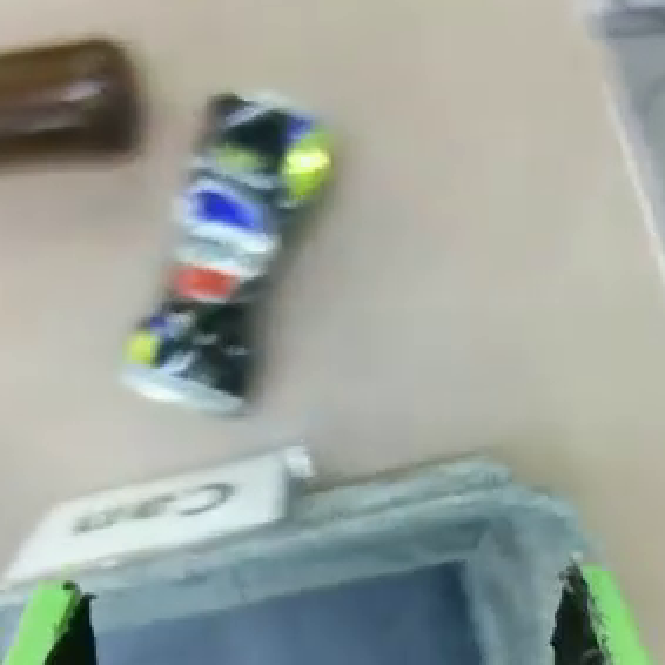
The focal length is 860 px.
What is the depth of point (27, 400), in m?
0.391
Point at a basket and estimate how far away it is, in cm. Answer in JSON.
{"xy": [534, 593], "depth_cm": 33.7}
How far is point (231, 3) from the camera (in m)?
0.388
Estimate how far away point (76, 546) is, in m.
0.328
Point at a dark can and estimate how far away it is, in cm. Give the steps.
Position in the image: (233, 252)
Opposite edges: (178, 403), (285, 102)
Apparent span = √((285 − 178)² + (403 − 102)²) = 319 px
True span ≈ 13.1 cm
Depth = focal length × true span ÷ apparent span = 860 × 13.1 ÷ 319 = 35.3 cm
